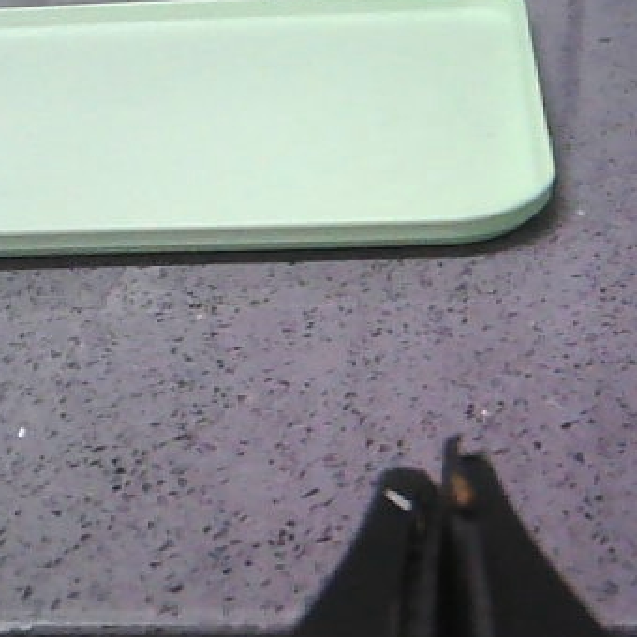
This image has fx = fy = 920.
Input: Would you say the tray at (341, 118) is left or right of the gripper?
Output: Left
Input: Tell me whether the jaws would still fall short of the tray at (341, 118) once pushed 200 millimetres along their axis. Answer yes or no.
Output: Yes
